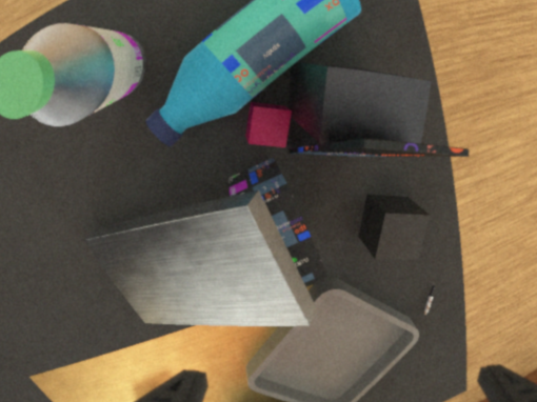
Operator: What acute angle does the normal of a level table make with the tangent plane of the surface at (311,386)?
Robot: 89°
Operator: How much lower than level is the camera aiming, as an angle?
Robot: 67°
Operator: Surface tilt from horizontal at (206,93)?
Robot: 24°
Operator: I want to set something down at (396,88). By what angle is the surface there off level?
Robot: 0°
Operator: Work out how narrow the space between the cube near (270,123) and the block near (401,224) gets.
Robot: 4.2 inches
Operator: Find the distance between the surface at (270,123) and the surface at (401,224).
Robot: 5.9 inches
